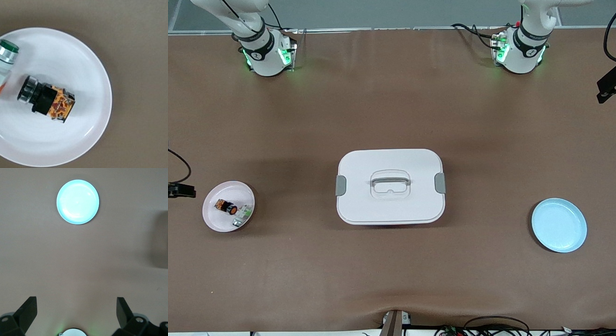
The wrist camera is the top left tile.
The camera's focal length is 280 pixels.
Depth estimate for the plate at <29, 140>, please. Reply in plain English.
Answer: The depth is 38 centimeters.
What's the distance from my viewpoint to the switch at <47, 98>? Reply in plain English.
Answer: It's 34 centimeters away.
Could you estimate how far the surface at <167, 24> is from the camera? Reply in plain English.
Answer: About 35 centimeters.
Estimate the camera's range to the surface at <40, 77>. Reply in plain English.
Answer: I'd say 36 centimeters.
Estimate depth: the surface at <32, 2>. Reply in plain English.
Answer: About 34 centimeters from the camera.
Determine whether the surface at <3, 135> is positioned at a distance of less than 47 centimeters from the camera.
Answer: Yep
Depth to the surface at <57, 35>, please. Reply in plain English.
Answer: The camera is 34 centimeters from the surface at <57, 35>.
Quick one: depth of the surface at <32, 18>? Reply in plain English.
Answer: The depth is 34 centimeters.
